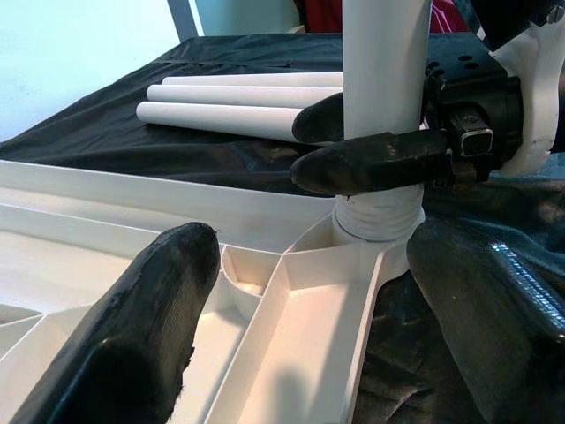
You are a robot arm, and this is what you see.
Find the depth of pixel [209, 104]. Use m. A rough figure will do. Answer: 0.38 m
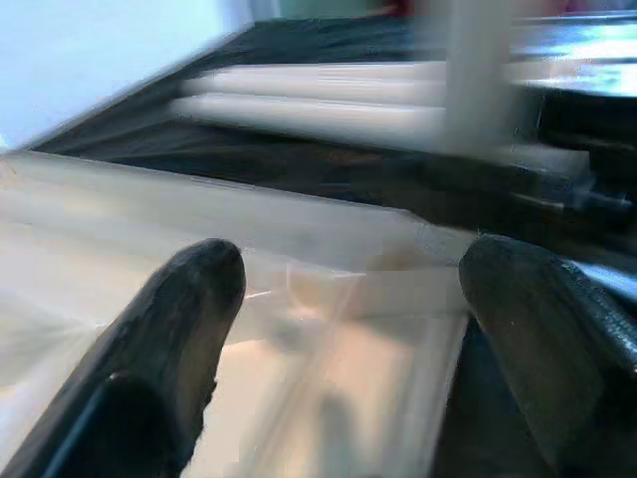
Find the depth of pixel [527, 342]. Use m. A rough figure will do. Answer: 0.07 m
